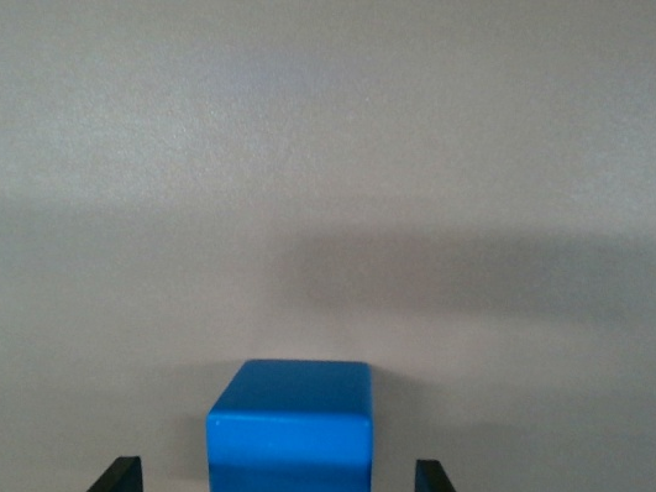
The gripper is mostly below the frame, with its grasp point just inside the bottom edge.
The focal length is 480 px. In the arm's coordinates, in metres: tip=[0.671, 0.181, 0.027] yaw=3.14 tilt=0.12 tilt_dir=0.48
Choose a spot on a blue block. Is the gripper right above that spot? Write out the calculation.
Blue block: at (292, 456)
Spot straight below the gripper: (284, 472)
Offset right in the picture ≈ 0.006 m
Offset up in the picture ≈ 0.019 m
Picture right, in the arm's axes = (cos(yaw), sin(yaw)) = (cos(3.14), sin(3.14)) = (-1.000, 0.002)
Picture up, in the arm's axes = (-sin(yaw), cos(yaw)) = (-0.002, -1.000)
Move = offset right * picture right + offset up * picture up = 0.006 * (-1.000, 0.002) + 0.019 * (-0.002, -1.000) = (-0.006, -0.019) m
Target = tip + move = (0.671, 0.181) + (-0.006, -0.019) = (0.665, 0.162) m
Length of the move = sqrt((-0.006)^2 + (-0.019)^2) = 0.01992 m
Lined up (within 0.02 m)? 0.01992 < 0.02, so yes
